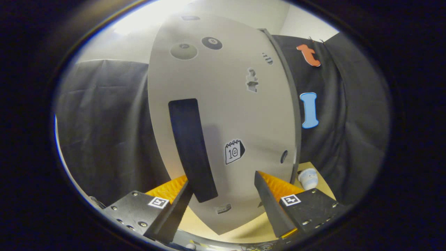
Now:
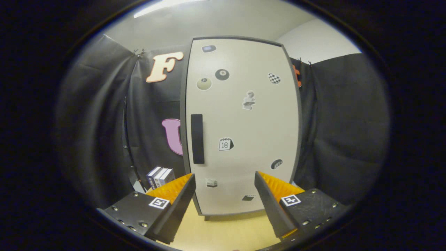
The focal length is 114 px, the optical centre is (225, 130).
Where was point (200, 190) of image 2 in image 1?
[214, 171]
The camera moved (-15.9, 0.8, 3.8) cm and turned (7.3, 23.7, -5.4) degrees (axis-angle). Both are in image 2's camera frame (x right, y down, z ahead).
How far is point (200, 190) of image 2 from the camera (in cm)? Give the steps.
Match in image 1: (214, 171)
Lens distortion: too large to triangulate
Depth ≈ 33.1 cm
